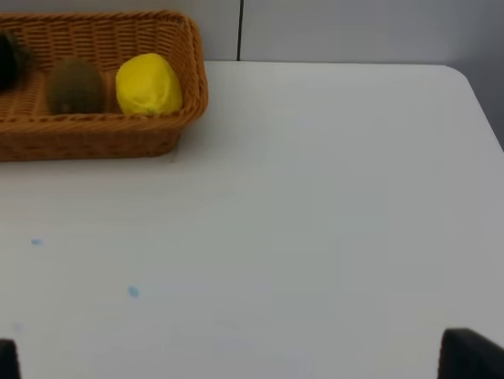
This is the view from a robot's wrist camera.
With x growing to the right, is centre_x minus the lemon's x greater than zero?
Yes
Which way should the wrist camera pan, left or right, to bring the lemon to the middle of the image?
Left
